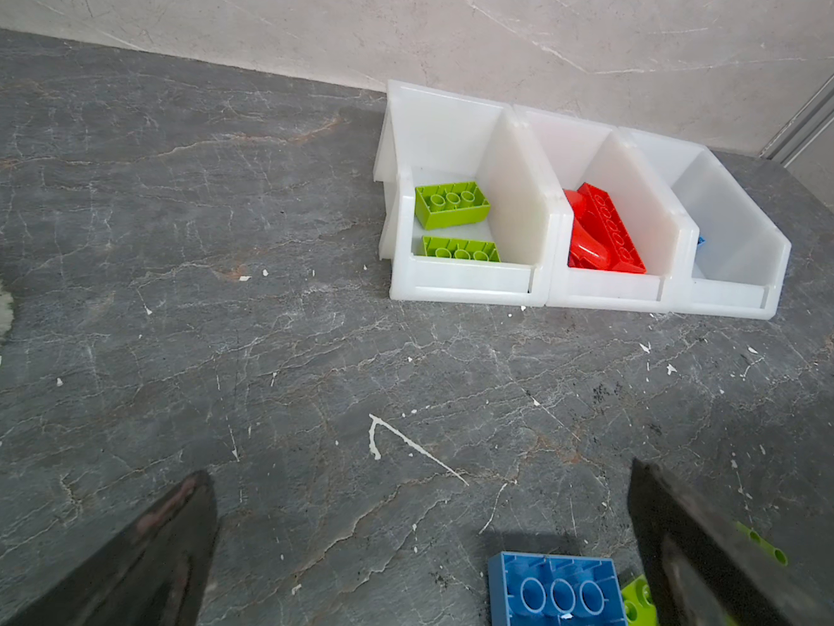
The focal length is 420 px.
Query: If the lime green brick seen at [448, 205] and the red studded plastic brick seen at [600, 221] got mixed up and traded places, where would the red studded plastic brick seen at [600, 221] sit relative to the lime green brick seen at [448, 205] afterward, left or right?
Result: Left.
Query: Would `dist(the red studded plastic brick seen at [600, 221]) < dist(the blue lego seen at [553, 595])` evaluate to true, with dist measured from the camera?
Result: No.
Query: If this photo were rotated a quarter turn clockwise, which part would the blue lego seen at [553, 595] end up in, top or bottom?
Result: Bottom.
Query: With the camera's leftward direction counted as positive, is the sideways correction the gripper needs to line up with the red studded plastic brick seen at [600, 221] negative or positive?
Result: Negative.
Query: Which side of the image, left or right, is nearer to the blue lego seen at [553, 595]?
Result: Right.
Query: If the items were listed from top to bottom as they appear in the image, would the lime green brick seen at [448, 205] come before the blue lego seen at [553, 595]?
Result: Yes.
